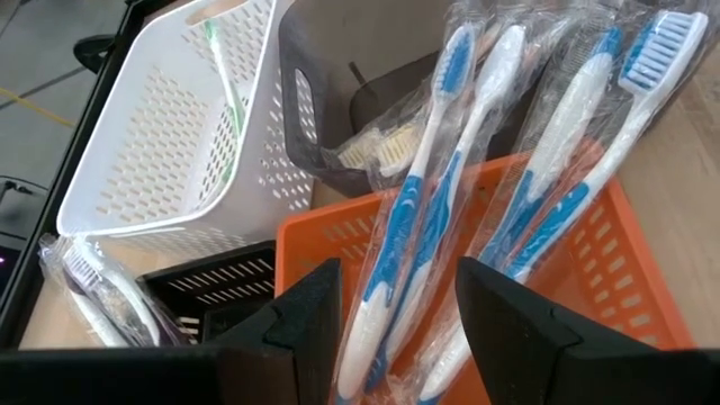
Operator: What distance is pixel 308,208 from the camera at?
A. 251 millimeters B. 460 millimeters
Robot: A
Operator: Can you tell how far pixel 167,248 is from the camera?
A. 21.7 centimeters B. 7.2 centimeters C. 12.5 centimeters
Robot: A
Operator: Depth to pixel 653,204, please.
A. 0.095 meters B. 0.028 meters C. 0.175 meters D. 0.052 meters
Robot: C
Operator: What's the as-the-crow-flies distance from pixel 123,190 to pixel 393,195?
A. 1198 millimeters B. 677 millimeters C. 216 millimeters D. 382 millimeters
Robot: C
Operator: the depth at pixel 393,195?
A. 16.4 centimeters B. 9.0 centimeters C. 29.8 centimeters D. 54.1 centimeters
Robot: A
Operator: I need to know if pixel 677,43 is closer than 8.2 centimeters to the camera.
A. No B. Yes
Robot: A
